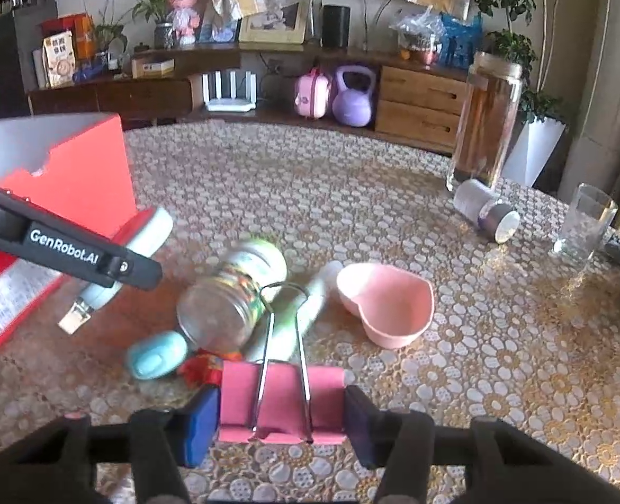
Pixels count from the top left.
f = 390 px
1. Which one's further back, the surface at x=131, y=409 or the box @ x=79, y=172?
the box @ x=79, y=172
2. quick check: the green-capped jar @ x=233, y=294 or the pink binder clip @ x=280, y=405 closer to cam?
the pink binder clip
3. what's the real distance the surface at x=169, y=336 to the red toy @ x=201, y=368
2.8 cm
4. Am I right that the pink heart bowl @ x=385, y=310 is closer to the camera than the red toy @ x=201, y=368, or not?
no
